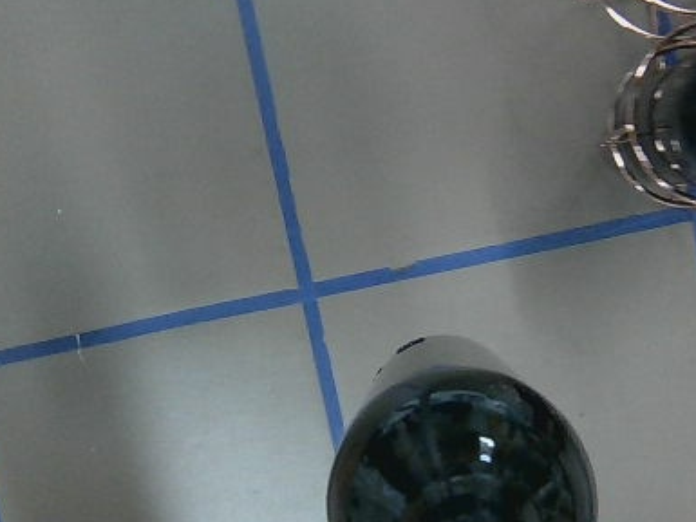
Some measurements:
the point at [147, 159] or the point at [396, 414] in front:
point at [396, 414]
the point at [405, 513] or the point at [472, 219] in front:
point at [405, 513]
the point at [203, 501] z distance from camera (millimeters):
548
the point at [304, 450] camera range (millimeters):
535
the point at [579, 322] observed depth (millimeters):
502
